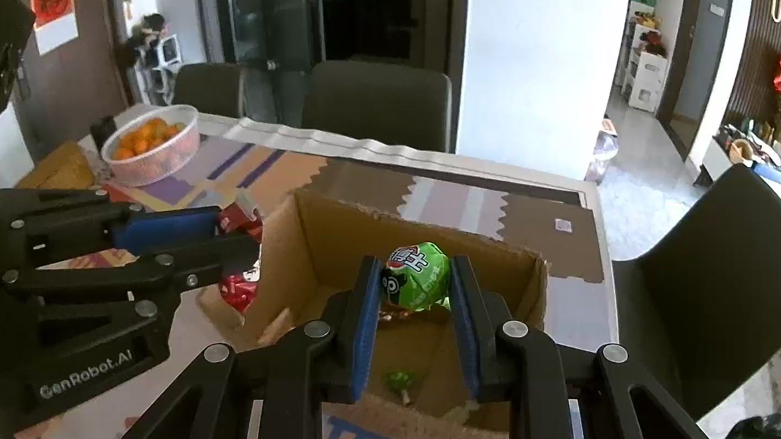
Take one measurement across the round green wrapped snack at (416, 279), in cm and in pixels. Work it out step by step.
Physical span ≈ 2.4 cm
Opposite edges: (411, 245), (422, 311)
Apparent span = √((422 − 411)² + (311 − 245)²) = 67 px
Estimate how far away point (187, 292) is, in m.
0.353
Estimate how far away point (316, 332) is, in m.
0.076
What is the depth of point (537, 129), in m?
1.329
